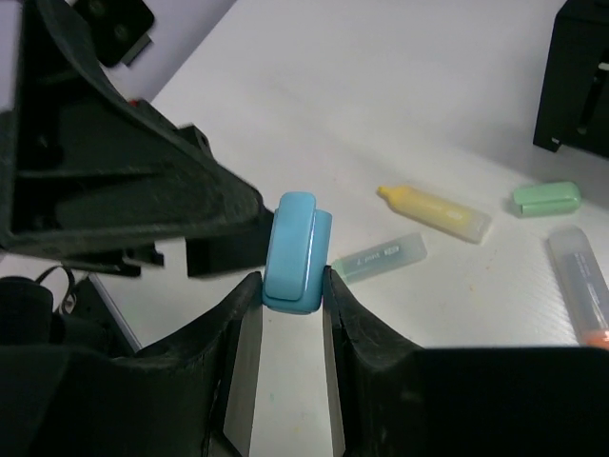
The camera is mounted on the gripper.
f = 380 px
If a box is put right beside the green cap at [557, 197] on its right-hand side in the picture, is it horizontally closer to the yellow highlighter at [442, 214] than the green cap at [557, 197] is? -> no
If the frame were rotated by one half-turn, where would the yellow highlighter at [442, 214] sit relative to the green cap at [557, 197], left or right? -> right
